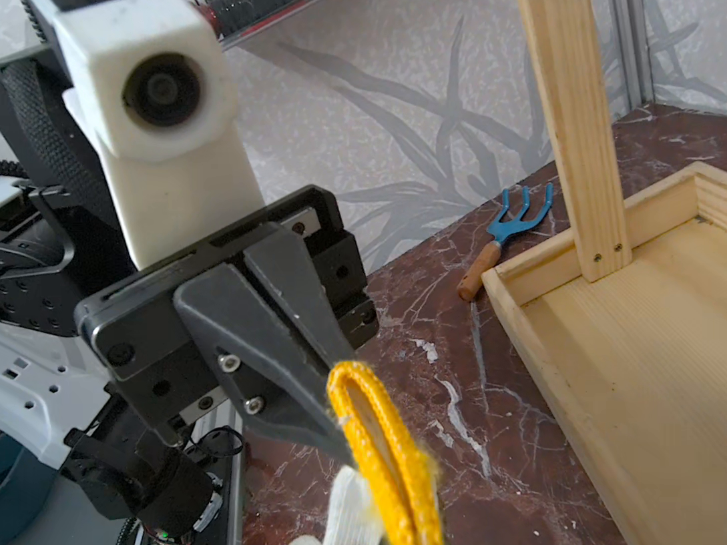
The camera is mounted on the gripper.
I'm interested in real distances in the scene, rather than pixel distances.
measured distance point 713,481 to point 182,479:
431 millimeters
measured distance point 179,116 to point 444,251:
518 millimeters
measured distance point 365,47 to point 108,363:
574 millimeters
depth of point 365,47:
627 millimeters
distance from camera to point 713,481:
252 millimeters
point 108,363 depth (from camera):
151 millimeters
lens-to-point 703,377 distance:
302 millimeters
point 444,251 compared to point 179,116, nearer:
point 179,116
